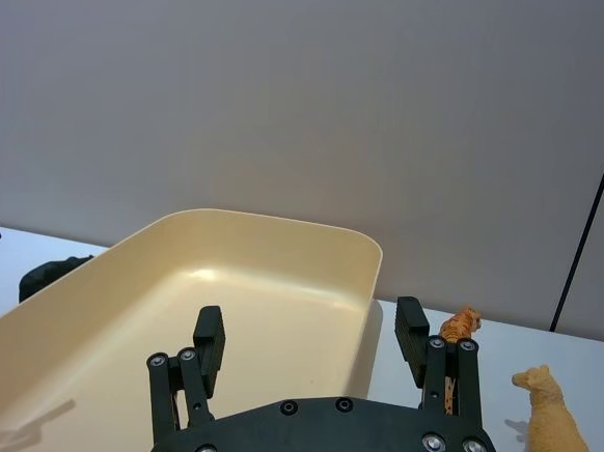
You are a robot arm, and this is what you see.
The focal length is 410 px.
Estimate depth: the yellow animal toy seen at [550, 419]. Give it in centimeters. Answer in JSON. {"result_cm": 24.8}
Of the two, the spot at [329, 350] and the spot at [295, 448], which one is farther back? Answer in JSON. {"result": "spot at [329, 350]"}
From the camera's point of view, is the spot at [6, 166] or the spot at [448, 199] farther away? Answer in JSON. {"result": "spot at [6, 166]"}
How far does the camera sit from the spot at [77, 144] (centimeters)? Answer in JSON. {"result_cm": 50.2}
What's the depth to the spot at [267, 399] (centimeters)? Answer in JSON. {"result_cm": 33.9}
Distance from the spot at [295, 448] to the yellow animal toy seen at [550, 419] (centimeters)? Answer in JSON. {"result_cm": 22.0}
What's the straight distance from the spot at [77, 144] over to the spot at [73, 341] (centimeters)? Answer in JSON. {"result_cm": 26.0}
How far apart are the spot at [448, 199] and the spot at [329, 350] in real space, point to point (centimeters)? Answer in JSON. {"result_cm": 18.9}
